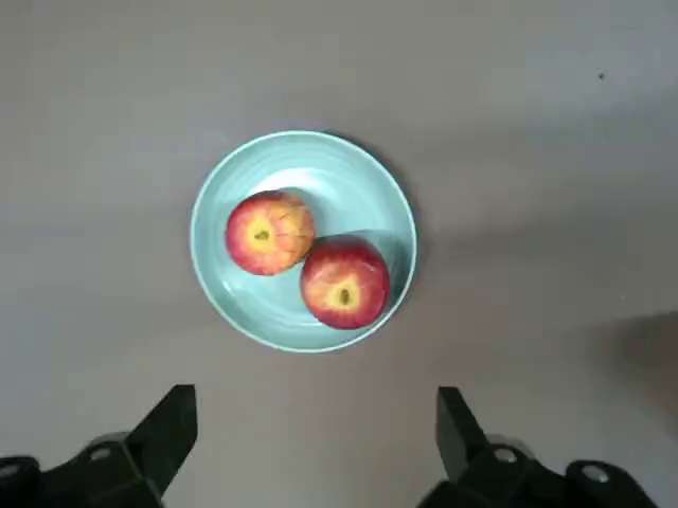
Q: my fingertips and the plate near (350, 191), less than 4 in apart?
Options: Yes | No
A: No
